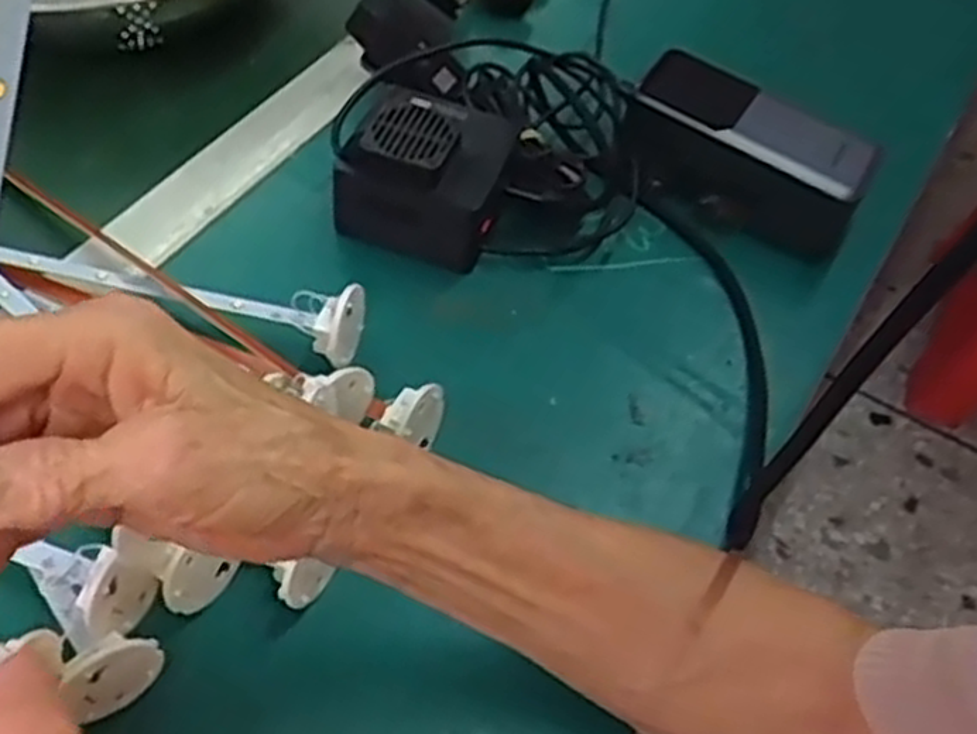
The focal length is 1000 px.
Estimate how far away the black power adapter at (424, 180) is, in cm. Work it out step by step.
Edges: (342, 149), (498, 200)
Physical span ≈ 8.2 cm
Span in pixels = √((498 - 342)² + (200 - 149)²) = 164 px
Depth = focal length · physical span / span in pixels = 1000 · 8.2 / 164 = 50.0 cm
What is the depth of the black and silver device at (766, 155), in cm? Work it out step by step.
Edges: (629, 104), (852, 216)
Physical span ≈ 13.1 cm
Span in pixels = √((852 - 629)² + (216 - 104)²) = 250 px
Depth = focal length · physical span / span in pixels = 1000 · 13.1 / 250 = 52.4 cm
